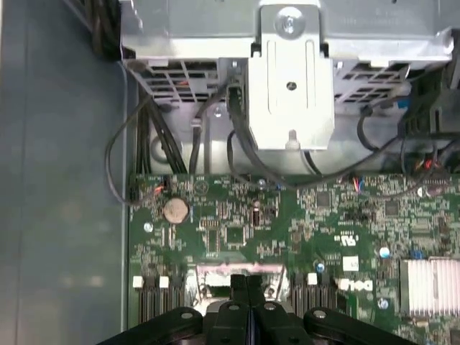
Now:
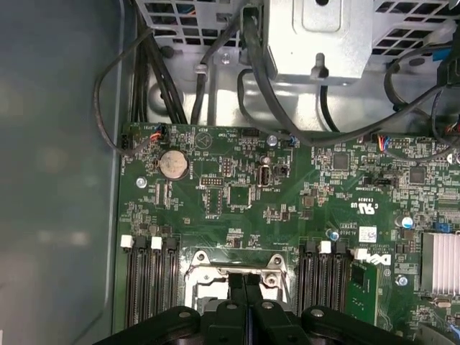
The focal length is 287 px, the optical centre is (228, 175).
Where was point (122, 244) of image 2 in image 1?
[134, 285]
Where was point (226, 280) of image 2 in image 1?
hidden
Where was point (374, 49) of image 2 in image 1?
[346, 100]
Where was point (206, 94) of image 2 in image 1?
[202, 144]
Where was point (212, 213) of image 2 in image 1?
[211, 252]
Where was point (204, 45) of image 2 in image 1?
[198, 102]
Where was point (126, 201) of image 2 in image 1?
[135, 244]
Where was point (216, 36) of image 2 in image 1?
[208, 96]
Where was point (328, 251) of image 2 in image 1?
[315, 282]
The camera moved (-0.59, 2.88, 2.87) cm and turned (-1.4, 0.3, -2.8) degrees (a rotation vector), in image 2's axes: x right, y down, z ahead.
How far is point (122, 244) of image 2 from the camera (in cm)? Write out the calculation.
Same point in image 1: (134, 285)
Lens distortion: small
With the camera's turn undone = (134, 285) rotated by (1.4, -0.3, 2.8) degrees = (128, 273)
Disparity in y = 273 - 244 = 29 px
Pixels from centre = 273 - 175 = 98 px
Depth = (focal length * move down - pixels from centre * move ahead) / disparity = (287 * 2.88 - 98 * 2.87) / 29 = (826.56 - 281.26) / 29 = 545.3 / 29 = 18.8 cm
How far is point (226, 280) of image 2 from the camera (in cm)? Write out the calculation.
Same point in image 1: hidden, so can't triangulate
Depth: about 20.2 cm
